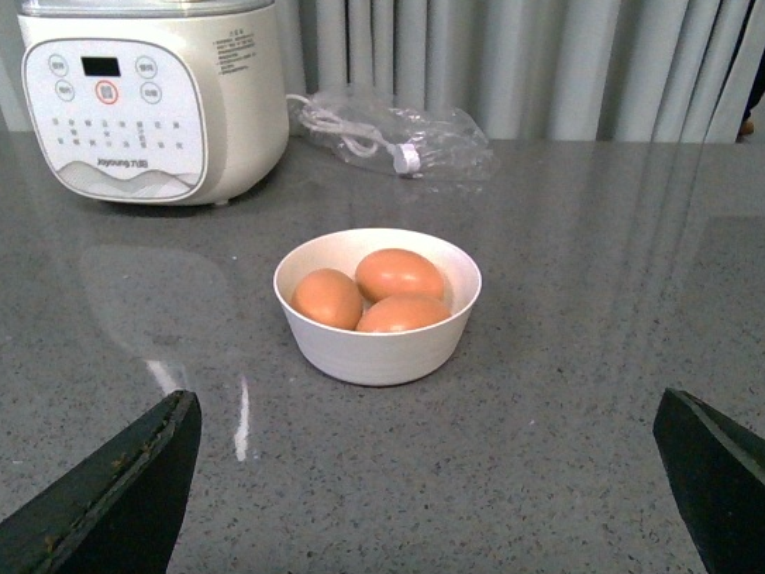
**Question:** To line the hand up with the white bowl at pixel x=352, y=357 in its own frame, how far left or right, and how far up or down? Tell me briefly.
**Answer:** Move 1.8 cm to the left and 11.3 cm down.

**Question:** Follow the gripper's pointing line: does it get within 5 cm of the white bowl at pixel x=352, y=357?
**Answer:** no

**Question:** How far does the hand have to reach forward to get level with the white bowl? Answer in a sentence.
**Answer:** Along the tool axis, the white bowl sits beyond the tool tip by 15.9 cm.

